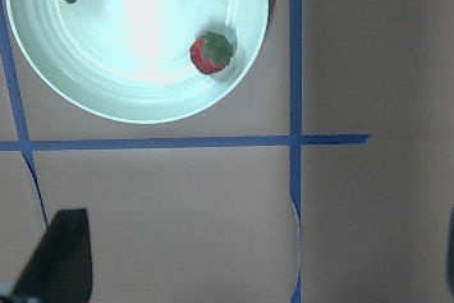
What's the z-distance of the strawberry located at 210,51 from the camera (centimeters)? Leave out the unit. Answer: 45.0
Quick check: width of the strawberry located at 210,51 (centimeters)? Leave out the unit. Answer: 3.1
